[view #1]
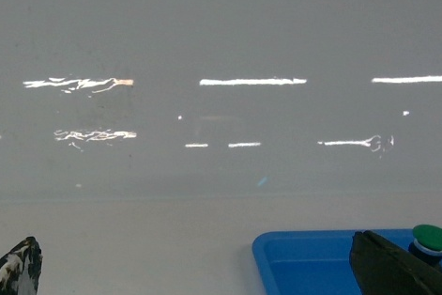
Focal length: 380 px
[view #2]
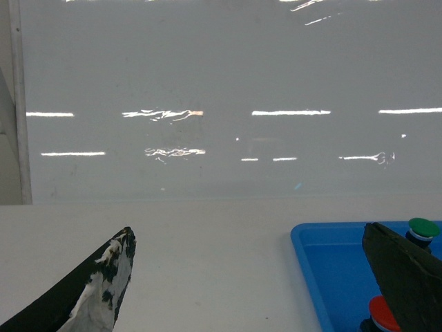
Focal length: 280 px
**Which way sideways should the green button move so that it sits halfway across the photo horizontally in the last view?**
Left

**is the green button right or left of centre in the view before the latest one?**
Right

